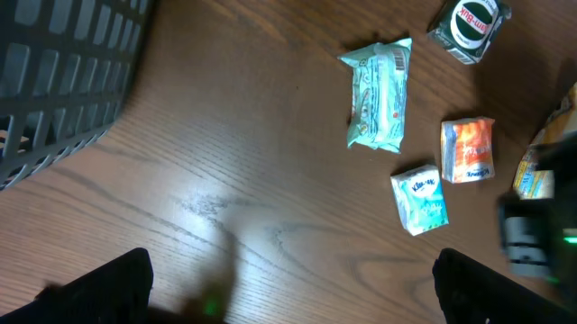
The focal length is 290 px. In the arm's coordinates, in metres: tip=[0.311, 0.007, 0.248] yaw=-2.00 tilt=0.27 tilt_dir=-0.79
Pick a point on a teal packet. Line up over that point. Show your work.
Teal packet: at (377, 62)
Spot straight below the gripper: (268, 147)
Offset right in the picture ≈ 0.111 m
Offset up in the picture ≈ 0.095 m
Picture right, in the arm's axes = (cos(yaw), sin(yaw)) = (cos(-2.00), sin(-2.00)) = (-0.416, -0.909)
Picture up, in the arm's axes = (-sin(yaw), cos(yaw)) = (0.909, -0.416)
Move = offset right * picture right + offset up * picture up = 0.111 * (-0.416, -0.909) + 0.095 * (0.909, -0.416) = (0.040, -0.140) m
New position = tip + move = (0.311, 0.007) + (0.040, -0.140) = (0.351, -0.133) m
Distance to move = sqrt(0.040^2 + (-0.140)^2) = 0.146 m
Lined up before moving (within 0.02 m)? 0.146 >= 0.02, so no
